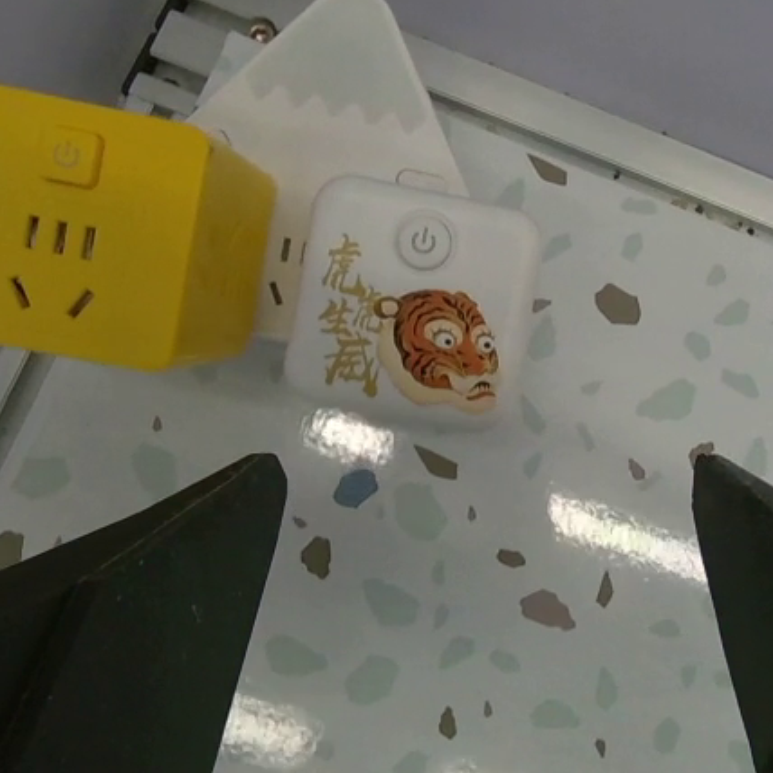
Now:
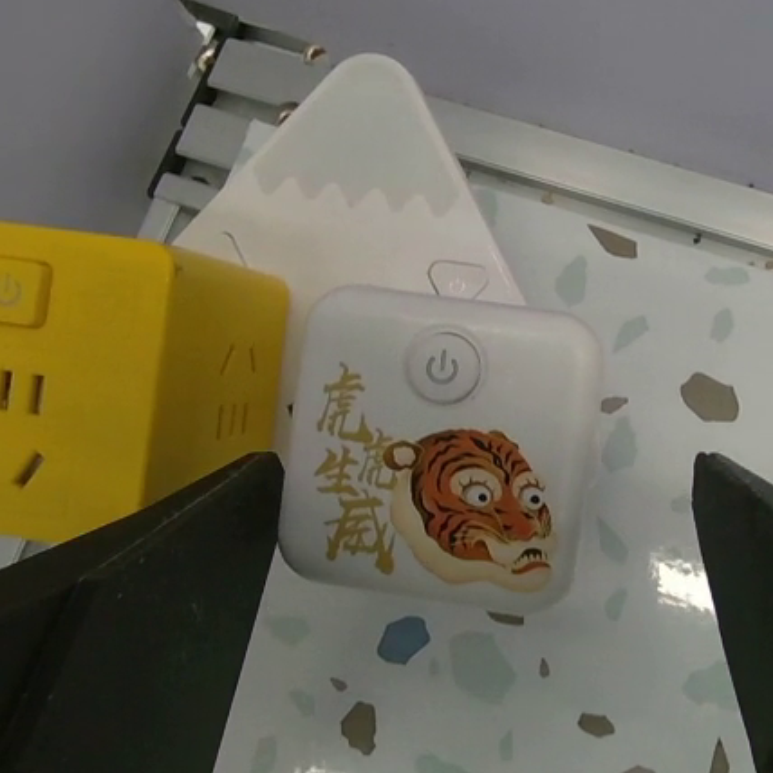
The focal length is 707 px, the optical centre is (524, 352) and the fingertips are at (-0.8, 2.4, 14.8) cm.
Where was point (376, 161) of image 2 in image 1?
[356, 79]
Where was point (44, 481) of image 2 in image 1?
[93, 314]
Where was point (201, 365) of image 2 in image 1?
[218, 234]
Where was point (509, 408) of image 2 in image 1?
[472, 276]
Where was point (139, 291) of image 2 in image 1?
[180, 165]
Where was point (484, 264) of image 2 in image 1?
[444, 176]
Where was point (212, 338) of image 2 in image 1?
[225, 214]
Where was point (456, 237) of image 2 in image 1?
[421, 151]
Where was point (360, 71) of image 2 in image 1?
out of view
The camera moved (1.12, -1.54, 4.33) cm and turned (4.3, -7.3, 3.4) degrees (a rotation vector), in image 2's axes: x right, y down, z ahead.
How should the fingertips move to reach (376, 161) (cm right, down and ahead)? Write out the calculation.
Same point in image 1: (356, 79)
Lens distortion: small
Without the rotation = (356, 79) rotated by (-4.3, 7.3, -3.4) degrees = (438, 151)
Shift in x = 438 - 376 = 62 px
Pixels from centre = 438 - 524 = -86 px
Depth = (focal length · move right - pixels from centre · move ahead) / shift = (707 · 1.12 - (-86) · 4.33) / 62 = (791.84 - (-372.38)) / 62 = 1164.22 / 62 = 18.8 cm
Right of the camera = (x - centre x) · depth / focal length = (376 - 524) · 18.8 / 707 = -3.9 cm
Down from the camera = (y - centre y) · depth / focal length = (161 - 352) · 18.8 / 707 = -5.1 cm
Offset = (right, down, depth) - fingertips = (-3.9, -5.1, 18.8) - (-0.8, 2.4, 14.8) = (-3.1, -7.5, 4.0) cm
Would closing now pinch that exact spot? no
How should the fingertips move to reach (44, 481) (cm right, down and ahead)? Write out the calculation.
Same point in image 1: (93, 314)
Lens distortion: small
Without the rotation = (93, 314) rotated by (-4.3, 7.3, -3.4) degrees = (208, 389)
Shift in x = 208 - 44 = 164 px
Pixels from centre = 208 - 524 = -316 px
Depth = (focal length · move right - pixels from centre · move ahead) / shift = (707 · 1.12 - (-316) · 4.33) / 164 = (791.84 - (-1368.28)) / 164 = 2160.12 / 164 = 13.2 cm
Right of the camera = (x - centre x) · depth / focal length = (44 - 524) · 13.2 / 707 = -9.0 cm
Down from the camera = (y - centre y) · depth / focal length = (481 - 352) · 13.2 / 707 = 2.4 cm
Offset = (right, down, depth) - fingertips = (-9.0, 2.4, 13.2) - (-0.8, 2.4, 14.8) = (-8.2, 0.0, -1.6) cm
Would closing now pinch that exact spot? no
